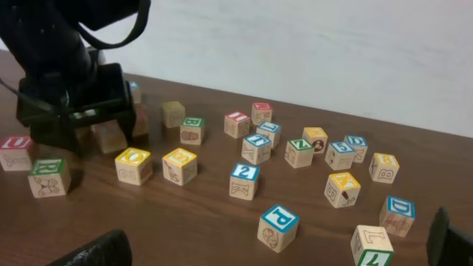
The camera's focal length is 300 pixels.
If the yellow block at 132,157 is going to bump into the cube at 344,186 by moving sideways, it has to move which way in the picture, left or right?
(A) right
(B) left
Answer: A
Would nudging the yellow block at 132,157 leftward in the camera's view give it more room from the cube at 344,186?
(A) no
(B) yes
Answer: B
